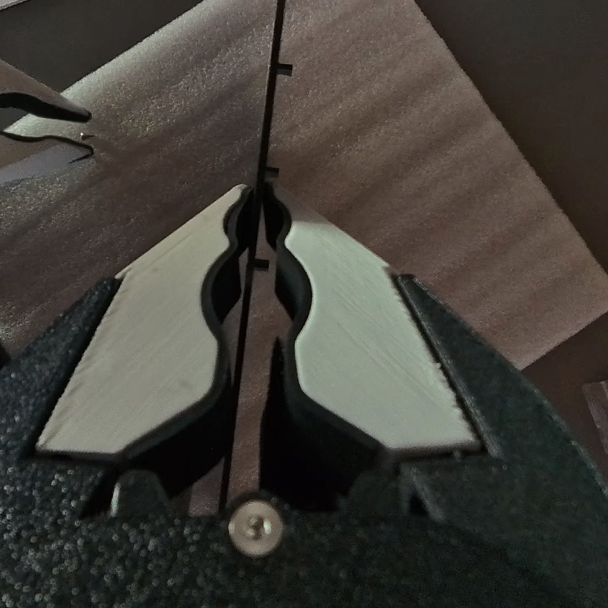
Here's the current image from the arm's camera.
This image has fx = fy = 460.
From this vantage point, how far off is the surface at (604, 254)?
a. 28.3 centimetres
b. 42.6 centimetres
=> a
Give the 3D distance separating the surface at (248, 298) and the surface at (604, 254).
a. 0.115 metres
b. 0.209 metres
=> b
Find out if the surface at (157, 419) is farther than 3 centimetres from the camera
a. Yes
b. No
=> a
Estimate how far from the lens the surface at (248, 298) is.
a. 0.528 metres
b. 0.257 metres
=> b
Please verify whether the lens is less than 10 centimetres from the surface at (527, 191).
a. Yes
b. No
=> b
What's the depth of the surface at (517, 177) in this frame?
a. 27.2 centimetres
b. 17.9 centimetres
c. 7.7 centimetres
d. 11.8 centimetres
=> a
